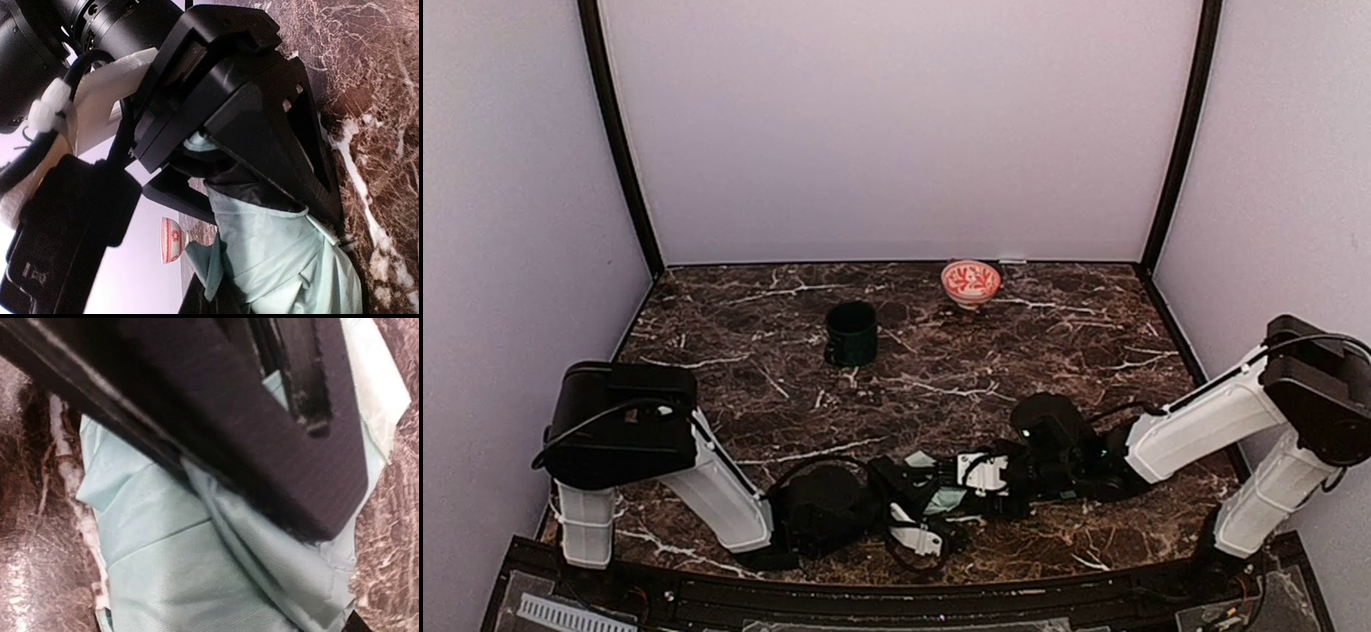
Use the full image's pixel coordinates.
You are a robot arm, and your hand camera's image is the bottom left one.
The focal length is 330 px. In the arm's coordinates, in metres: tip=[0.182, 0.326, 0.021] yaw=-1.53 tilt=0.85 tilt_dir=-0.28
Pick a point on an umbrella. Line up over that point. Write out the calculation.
Umbrella: pixel (186, 562)
Where the gripper would land: (235, 594)
Gap right in the picture ≈ -0.025 m
Gap up in the picture ≈ 0.014 m
Picture right, in the arm's axes = (cos(yaw), sin(yaw)) = (cos(-1.53), sin(-1.53)) = (0.041, -0.999)
Picture up, in the arm's axes = (-sin(yaw), cos(yaw)) = (0.999, 0.041)
Move = gap right * picture right + gap up * picture up = -0.025 * (0.041, -0.999) + 0.014 * (0.999, 0.041) = (0.013, 0.026) m
New position = tip + move = (0.182, 0.326) + (0.013, 0.026) = (0.195, 0.352) m
Distance to move = sqrt(0.013^2 + 0.026^2) = 0.029 m
Lined up already (within 0.02 m)? 0.029 >= 0.02, so no
